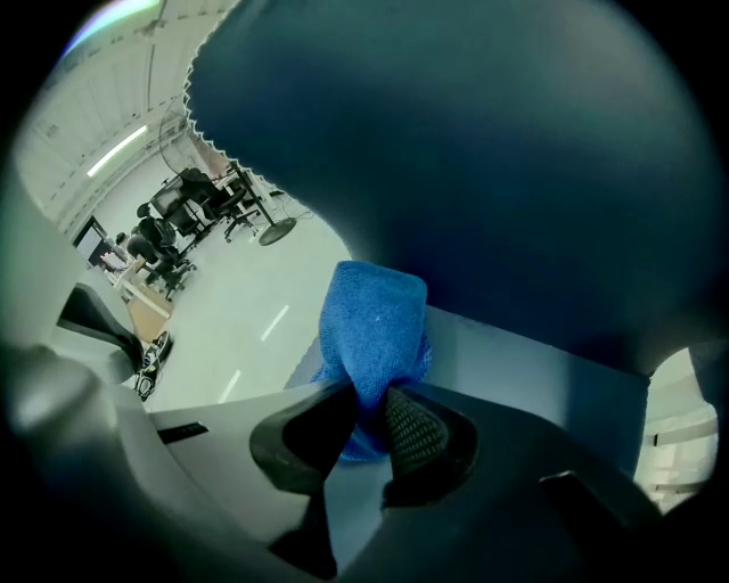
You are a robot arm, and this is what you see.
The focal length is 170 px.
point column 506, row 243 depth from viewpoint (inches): 3.0
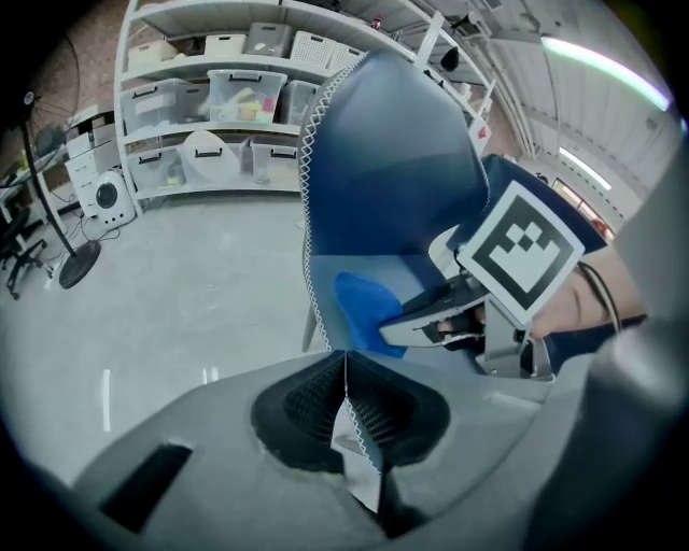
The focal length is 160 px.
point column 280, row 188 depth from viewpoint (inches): 45.4
